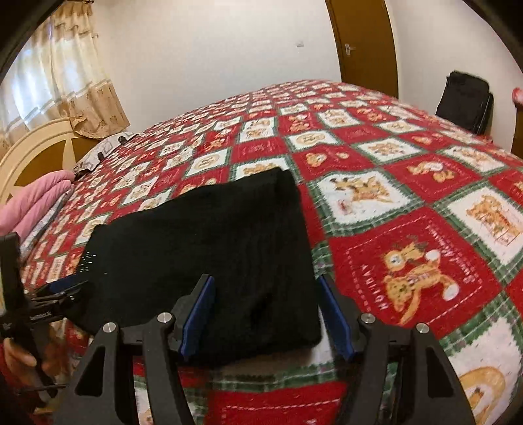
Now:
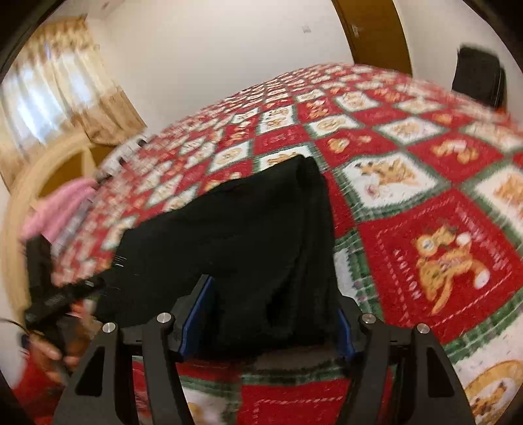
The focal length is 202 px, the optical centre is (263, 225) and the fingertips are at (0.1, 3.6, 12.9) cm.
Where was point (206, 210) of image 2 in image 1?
[182, 213]
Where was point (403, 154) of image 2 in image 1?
[378, 172]
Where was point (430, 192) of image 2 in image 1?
[402, 210]
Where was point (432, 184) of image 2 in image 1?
[405, 202]
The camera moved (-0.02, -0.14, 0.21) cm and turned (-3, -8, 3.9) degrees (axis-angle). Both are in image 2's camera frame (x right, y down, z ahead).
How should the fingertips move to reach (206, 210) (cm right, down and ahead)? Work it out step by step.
Same point in image 1: (182, 213)
Lens distortion: small
Without the rotation = (182, 213) rotated by (3, 8, -3.9) degrees = (212, 207)
Shift in x = 212 - 206 = 6 px, too small to triangulate
Depth ≈ 17.0 cm
Right of the camera ≈ -5.0 cm
Down from the camera ≈ -1.3 cm
Offset = (right, down, depth) - fingertips = (-5.0, -1.3, 17.0) - (0.1, 3.6, 12.9) = (-5.1, -4.9, 4.1) cm
Between the fingers? no
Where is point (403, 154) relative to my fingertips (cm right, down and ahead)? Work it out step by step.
Same point in image 1: (378, 172)
Lens distortion: too large to triangulate
Depth ≈ 16.0 cm
Right of the camera ≈ 14.3 cm
Down from the camera ≈ -7.2 cm
Offset = (right, down, depth) - fingertips = (14.3, -7.2, 16.0) - (0.1, 3.6, 12.9) = (14.2, -10.8, 3.1) cm
Between the fingers? no
